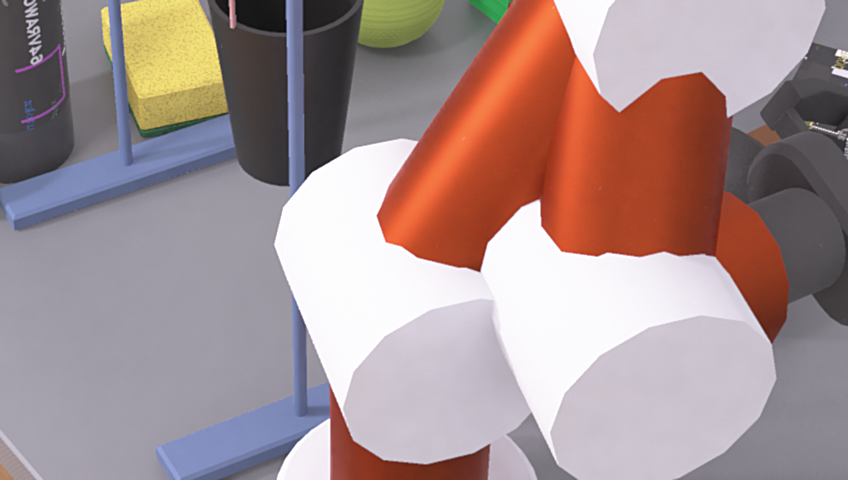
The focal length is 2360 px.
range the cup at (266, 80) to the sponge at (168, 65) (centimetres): 28
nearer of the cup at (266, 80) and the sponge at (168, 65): cup
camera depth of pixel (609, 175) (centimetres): 101
